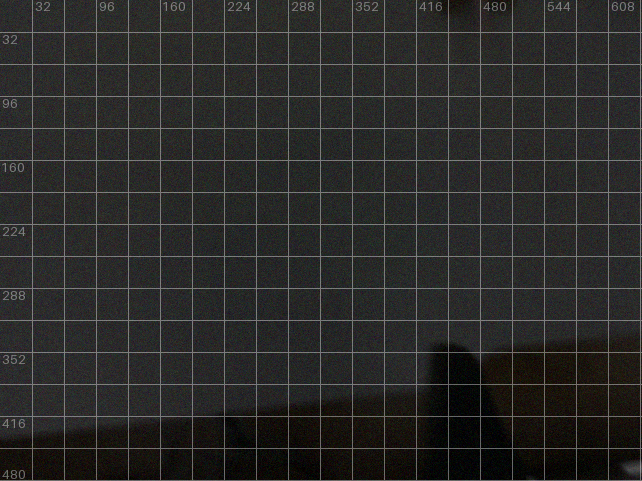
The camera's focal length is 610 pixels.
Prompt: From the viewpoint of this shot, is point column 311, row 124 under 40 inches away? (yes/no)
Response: yes

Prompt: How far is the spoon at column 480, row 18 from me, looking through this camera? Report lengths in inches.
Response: around 20.8 inches

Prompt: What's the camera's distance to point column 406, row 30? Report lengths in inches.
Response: around 21.1 inches

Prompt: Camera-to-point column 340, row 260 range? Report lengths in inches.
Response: around 19.1 inches

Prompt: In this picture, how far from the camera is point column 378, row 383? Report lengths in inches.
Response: around 18.2 inches

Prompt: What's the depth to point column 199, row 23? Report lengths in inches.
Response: around 21.4 inches

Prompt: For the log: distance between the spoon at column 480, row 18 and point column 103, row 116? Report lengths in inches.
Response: around 13.0 inches

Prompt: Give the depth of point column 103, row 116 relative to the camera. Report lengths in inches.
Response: around 20.6 inches

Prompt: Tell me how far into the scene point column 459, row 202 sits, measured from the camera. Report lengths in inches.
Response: around 19.5 inches

